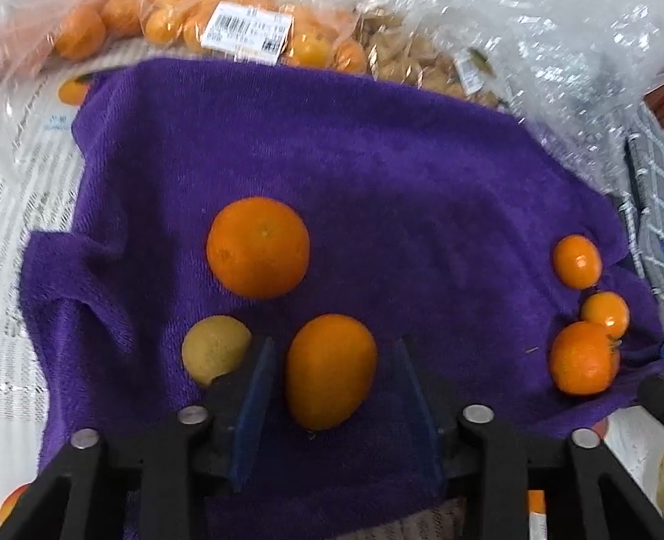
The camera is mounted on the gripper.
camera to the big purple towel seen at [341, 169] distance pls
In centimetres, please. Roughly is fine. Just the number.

20

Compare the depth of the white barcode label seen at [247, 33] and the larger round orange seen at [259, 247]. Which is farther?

white barcode label

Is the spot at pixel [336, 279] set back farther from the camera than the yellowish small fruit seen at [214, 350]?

Yes

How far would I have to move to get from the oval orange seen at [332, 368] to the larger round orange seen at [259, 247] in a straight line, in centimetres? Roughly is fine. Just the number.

5

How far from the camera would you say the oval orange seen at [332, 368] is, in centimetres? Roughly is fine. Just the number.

11

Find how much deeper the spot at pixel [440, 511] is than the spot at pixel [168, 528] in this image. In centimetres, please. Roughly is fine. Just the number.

9

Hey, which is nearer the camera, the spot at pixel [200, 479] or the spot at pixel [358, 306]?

spot at pixel [200, 479]

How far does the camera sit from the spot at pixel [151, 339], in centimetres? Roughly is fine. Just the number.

13

